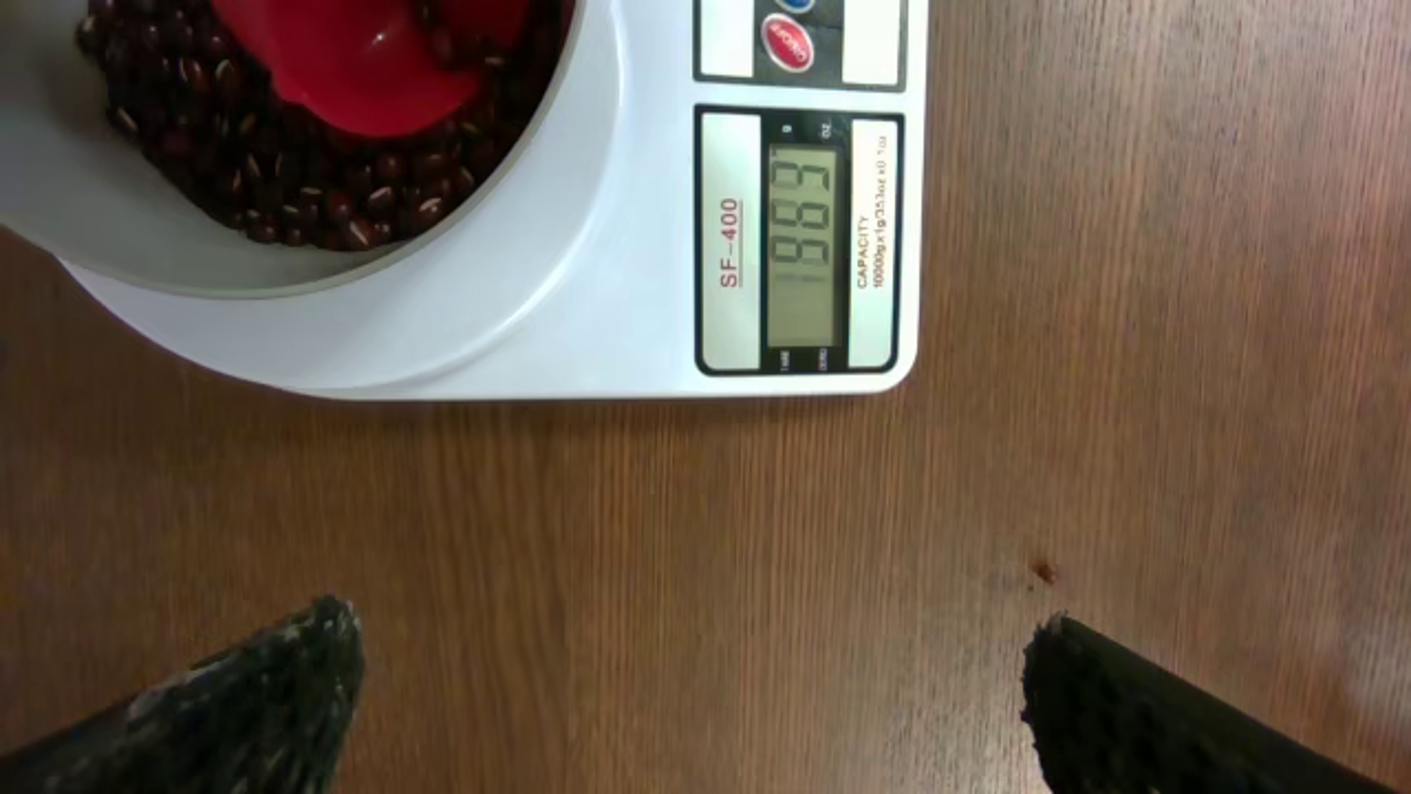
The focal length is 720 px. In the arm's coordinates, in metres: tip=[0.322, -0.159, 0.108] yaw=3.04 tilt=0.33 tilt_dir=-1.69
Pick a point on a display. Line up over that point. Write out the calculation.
Display: at (801, 243)
Going straight down, the gripper lands at: (701, 463)
Gap right in the image ≈ 0.026 m
Gap up in the image ≈ 0.063 m
Image right, in the arm's axes = (cos(yaw), sin(yaw)) = (cos(3.04), sin(3.04)) = (-0.995, 0.101)
Image up, in the arm's axes = (-sin(yaw), cos(yaw)) = (-0.101, -0.995)
Move = gap right × image right + gap up × image up = 0.026 × (-0.995, 0.101) + 0.063 × (-0.101, -0.995) = (-0.032, -0.060) m
Goal = tip + move = (0.322, -0.159) + (-0.032, -0.060) = (0.290, -0.219) m
Distance to move = √((-0.032)² + (-0.060)²) = 0.068 m
Already lined up (within 0.02 m)? 0.068 ≥ 0.02, so no
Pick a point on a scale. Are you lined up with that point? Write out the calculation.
Scale: at (677, 254)
Going straight down, the gripper lands at: (701, 463)
Gap right in the image ≈ -0.007 m
Gap up in the image ≈ 0.060 m
Image right, in the arm's axes = (cos(yaw), sin(yaw)) = (cos(3.04), sin(3.04)) = (-0.995, 0.101)
Image up, in the arm's axes = (-sin(yaw), cos(yaw)) = (-0.101, -0.995)
Move = gap right × image right + gap up × image up = -0.007 × (-0.995, 0.101) + 0.060 × (-0.101, -0.995) = (0.001, -0.060) m
Goal = tip + move = (0.322, -0.159) + (0.001, -0.060) = (0.323, -0.219) m
Distance to move = √(0.001² + (-0.060)²) = 0.060 m
Lined up (within 0.02 m)? 0.060 ≥ 0.02, so no
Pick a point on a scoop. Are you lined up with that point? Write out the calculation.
Scoop: at (360, 98)
Going straight down, the gripper lands at: (701, 463)
Gap right in the image ≈ -0.066 m
Gap up in the image ≈ 0.085 m
Image right, in the arm's axes = (cos(yaw), sin(yaw)) = (cos(3.04), sin(3.04)) = (-0.995, 0.101)
Image up, in the arm's axes = (-sin(yaw), cos(yaw)) = (-0.101, -0.995)
Move = gap right × image right + gap up × image up = -0.066 × (-0.995, 0.101) + 0.085 × (-0.101, -0.995) = (0.057, -0.091) m
Goal = tip + move = (0.322, -0.159) + (0.057, -0.091) = (0.379, -0.250) m
Distance to move = √(0.057² + (-0.091)²) = 0.107 m
Lined up (within 0.02 m)? 0.107 ≥ 0.02, so no
